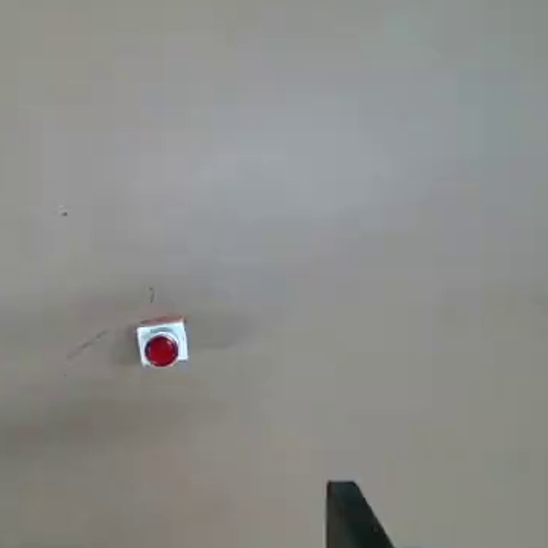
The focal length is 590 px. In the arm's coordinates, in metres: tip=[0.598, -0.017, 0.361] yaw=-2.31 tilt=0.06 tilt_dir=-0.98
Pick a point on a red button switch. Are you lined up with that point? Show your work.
Red button switch: at (160, 347)
Going straight down, the gripper lands at: (175, 328)
Gap right in the picture: about -0.011 m
Gap up in the picture: about -0.010 m
Picture right, in the arm's axes = (cos(yaw), sin(yaw)) = (cos(-2.31), sin(-2.31)) = (-0.674, -0.739)
Picture up, in the arm's axes = (-sin(yaw), cos(yaw)) = (0.739, -0.674)
Move = gap right * picture right + gap up * picture up = -0.011 * (-0.674, -0.739) + (-0.010) * (0.739, -0.674) = (0.000, 0.015) m
New position = tip + move = (0.598, -0.017) + (0.000, 0.015) = (0.598, -0.002) m
Distance to move = sqrt(0.000^2 + 0.015^2) = 0.015 m
Lined up (within 0.02 m)? 0.015 < 0.02, so yes
